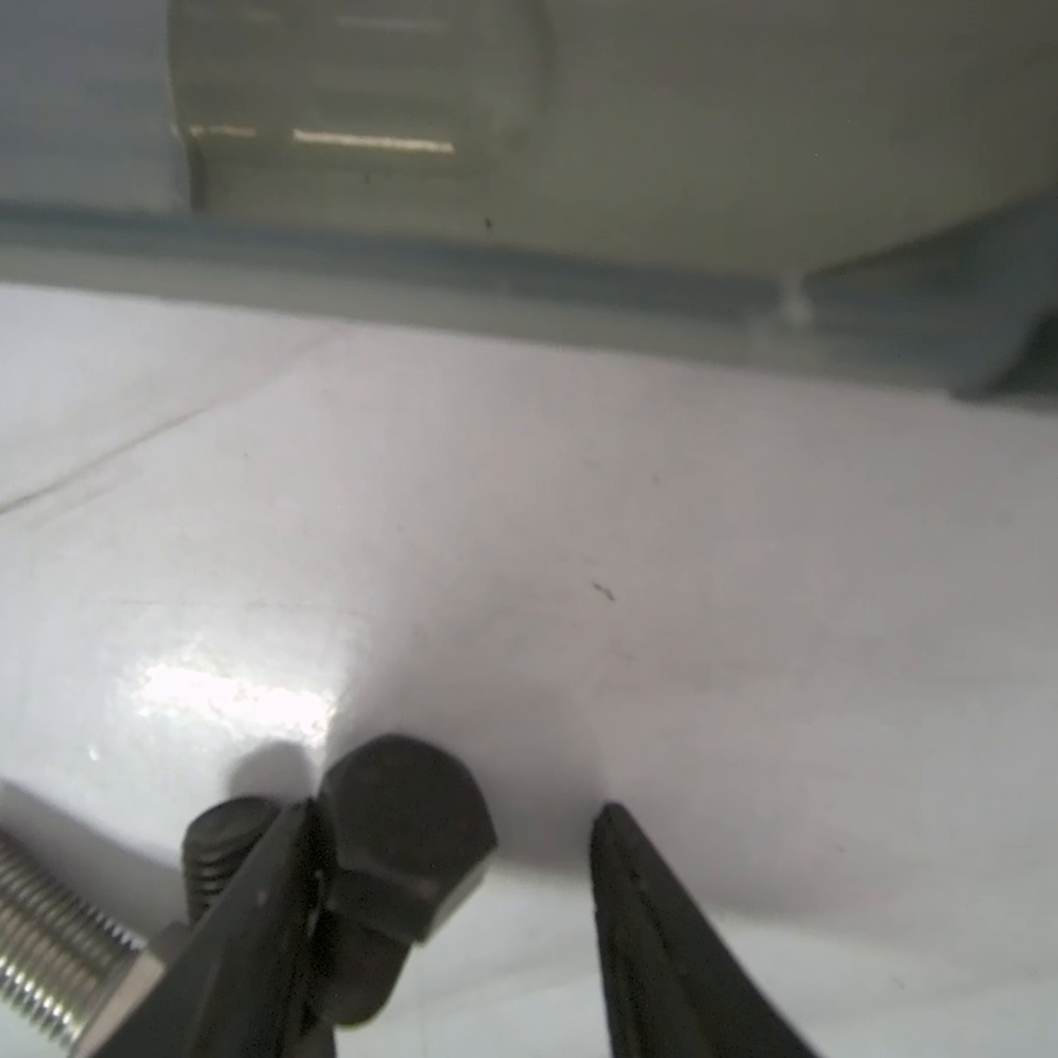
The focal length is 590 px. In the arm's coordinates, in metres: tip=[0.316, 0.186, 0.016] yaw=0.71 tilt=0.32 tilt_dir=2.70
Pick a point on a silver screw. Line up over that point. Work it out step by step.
Silver screw: at (18, 926)
Where the gripper would land: (444, 841)
Error right in the picture ≈ -0.071 m
Error up in the picture ≈ -0.017 m
Picture right, in the arm's axes = (cos(yaw), sin(yaw)) = (cos(0.71), sin(0.71)) = (0.758, 0.652)
Picture up, in the arm's axes = (-sin(yaw), cos(yaw)) = (-0.652, 0.758)
Move = error right * picture right + error up * picture up = -0.071 * (0.758, 0.652) + (-0.017) * (-0.652, 0.758) = (-0.043, -0.059) m
Target = tip + move = (0.316, 0.186) + (-0.043, -0.059) = (0.273, 0.127) m
Distance to move = sqrt((-0.043)^2 + (-0.059)^2) = 0.073 m
Lined up to begin with (within 0.02 m)? 0.073 >= 0.02, so no
